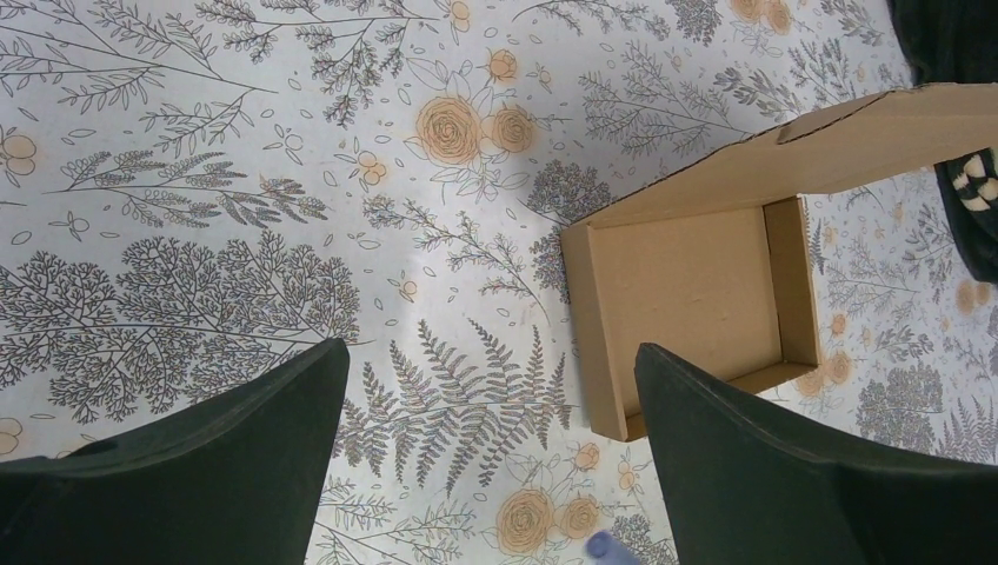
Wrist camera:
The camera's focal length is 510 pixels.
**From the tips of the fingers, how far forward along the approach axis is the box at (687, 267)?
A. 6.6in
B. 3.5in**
A

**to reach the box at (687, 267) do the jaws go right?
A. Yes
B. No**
A

